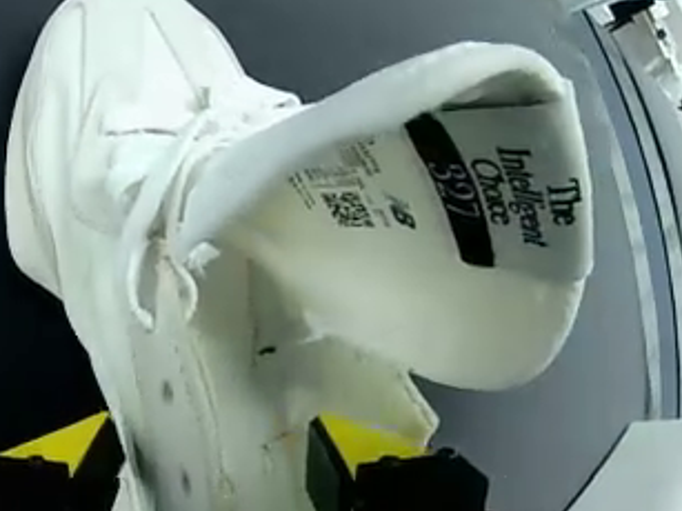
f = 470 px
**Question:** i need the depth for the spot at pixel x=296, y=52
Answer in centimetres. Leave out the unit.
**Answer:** 25.9

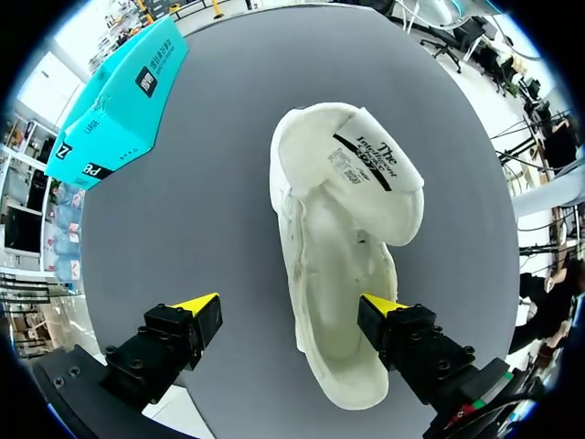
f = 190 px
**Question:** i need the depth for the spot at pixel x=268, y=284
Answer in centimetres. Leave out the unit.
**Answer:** 21.1

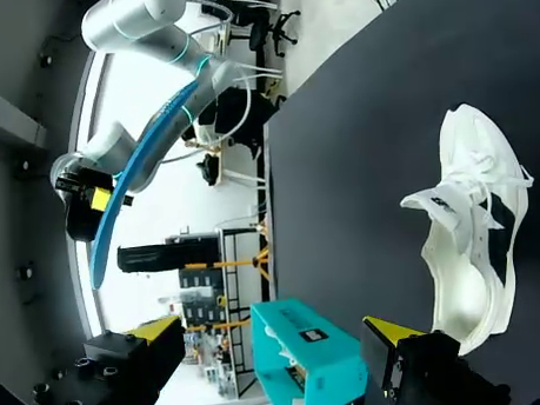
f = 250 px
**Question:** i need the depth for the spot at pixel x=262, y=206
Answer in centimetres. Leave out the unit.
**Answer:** 343.7

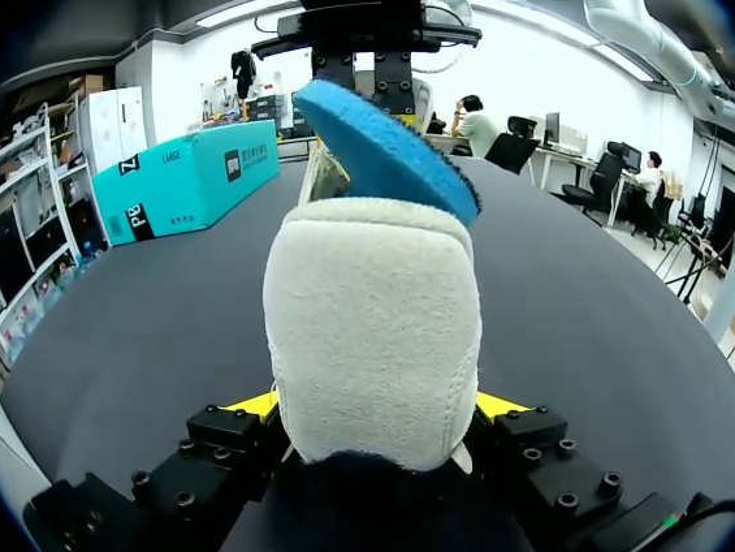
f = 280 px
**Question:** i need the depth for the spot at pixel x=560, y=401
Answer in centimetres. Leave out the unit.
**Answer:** 12.6

